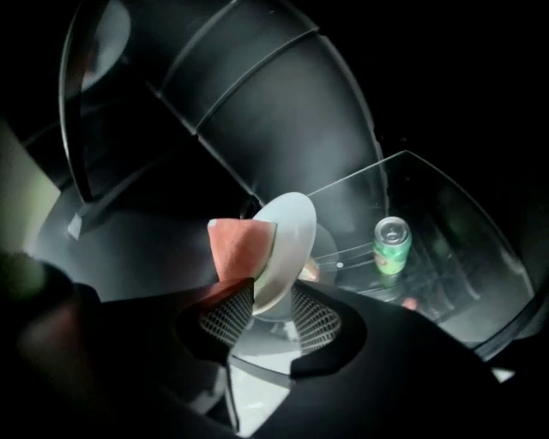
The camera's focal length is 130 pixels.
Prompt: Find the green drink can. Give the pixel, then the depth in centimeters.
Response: <392, 243>, 14.8 centimetres

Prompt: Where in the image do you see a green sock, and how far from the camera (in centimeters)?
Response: This image doesn't seem to have a green sock in it.

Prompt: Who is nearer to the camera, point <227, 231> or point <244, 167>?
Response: That would be point <227, 231>.

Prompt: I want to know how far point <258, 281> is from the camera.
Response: 11.9 centimetres.

